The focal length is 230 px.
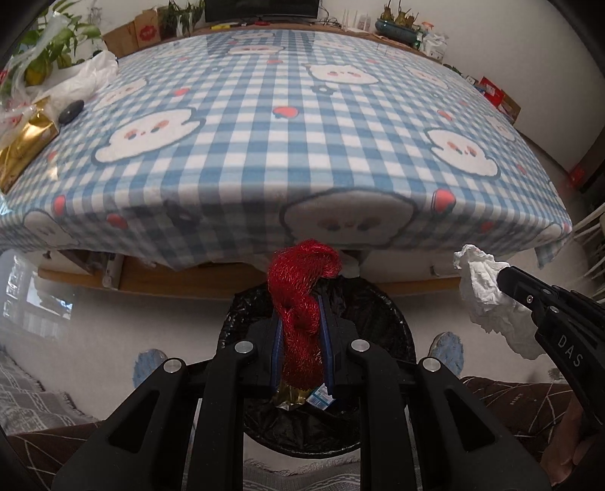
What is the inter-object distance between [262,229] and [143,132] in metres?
0.157

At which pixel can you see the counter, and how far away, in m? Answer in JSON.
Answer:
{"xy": [265, 113], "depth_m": 0.182}

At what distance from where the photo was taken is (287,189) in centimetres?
14.7

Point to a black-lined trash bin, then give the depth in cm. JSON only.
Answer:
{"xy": [382, 325], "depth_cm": 34.4}

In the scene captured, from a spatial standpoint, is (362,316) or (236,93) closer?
(236,93)

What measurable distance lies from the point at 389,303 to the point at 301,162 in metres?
0.255

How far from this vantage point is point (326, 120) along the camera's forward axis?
185 millimetres

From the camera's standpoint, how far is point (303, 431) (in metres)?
0.278

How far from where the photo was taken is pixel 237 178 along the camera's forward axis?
0.144 metres

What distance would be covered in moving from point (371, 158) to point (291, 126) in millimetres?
71

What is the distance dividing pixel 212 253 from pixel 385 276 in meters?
0.308

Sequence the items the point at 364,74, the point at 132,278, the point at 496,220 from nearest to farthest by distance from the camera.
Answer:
the point at 496,220
the point at 364,74
the point at 132,278

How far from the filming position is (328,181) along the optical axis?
0.149 metres

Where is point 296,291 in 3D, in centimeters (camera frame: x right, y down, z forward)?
(-0.2, 2.0, 10.6)

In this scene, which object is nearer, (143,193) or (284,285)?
(284,285)

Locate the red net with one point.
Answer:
(303, 298)

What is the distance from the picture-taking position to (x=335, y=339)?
8.4cm

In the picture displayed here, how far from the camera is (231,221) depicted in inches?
6.57

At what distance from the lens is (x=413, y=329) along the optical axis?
56.4cm

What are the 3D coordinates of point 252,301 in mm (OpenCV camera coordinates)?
(-66, 73, 309)
